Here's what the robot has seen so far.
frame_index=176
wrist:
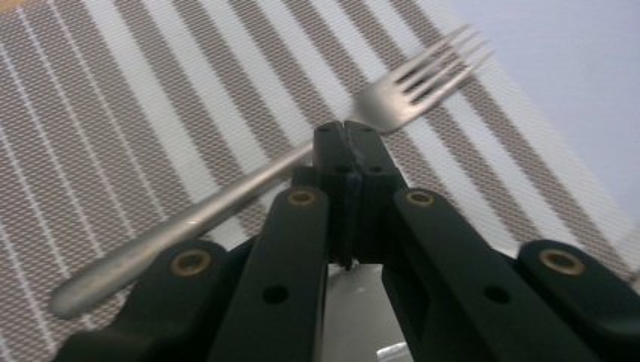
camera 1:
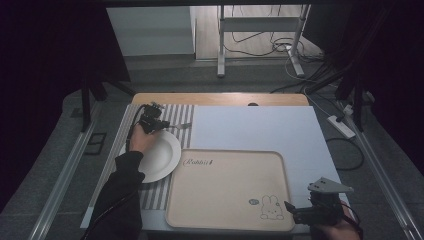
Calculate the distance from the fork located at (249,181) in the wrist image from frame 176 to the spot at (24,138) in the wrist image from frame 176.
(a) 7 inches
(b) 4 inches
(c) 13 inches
b
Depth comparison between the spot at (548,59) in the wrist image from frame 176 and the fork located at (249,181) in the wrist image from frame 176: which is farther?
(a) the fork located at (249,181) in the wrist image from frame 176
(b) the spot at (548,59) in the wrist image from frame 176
b
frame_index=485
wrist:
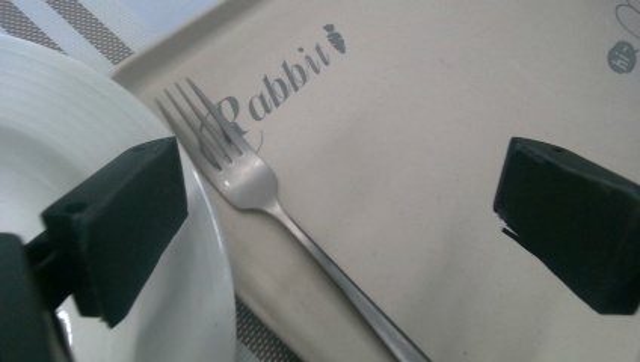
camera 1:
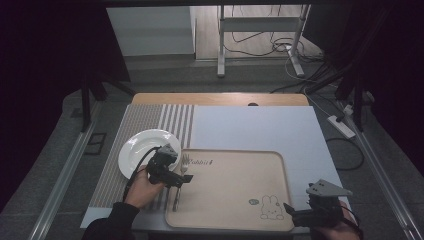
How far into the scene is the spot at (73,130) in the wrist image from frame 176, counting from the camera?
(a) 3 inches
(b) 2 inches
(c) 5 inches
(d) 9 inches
c
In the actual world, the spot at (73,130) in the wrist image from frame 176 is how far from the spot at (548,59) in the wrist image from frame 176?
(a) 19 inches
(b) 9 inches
b
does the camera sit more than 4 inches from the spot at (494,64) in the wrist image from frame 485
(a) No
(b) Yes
b
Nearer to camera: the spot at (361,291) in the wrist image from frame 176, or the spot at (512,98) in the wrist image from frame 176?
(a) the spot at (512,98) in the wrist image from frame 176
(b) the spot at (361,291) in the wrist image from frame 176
b
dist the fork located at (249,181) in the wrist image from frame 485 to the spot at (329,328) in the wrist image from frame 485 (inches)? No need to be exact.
3 inches
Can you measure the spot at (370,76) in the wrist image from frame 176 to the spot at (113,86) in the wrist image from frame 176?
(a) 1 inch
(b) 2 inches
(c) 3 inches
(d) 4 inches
d
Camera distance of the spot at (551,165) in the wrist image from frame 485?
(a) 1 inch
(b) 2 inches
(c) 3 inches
c
